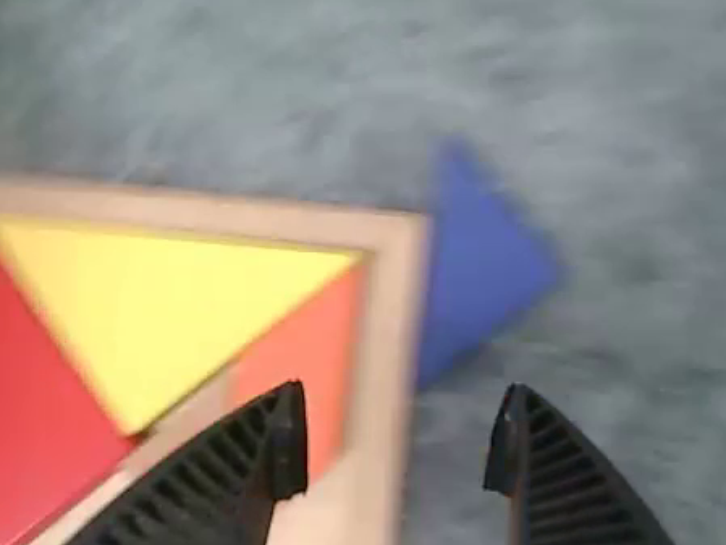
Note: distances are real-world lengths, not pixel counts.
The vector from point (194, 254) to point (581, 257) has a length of 99 mm.
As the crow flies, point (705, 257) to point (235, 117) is 129 mm.
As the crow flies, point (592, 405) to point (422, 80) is 96 mm.
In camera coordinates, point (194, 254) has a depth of 184 mm.
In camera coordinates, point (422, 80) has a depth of 202 mm.
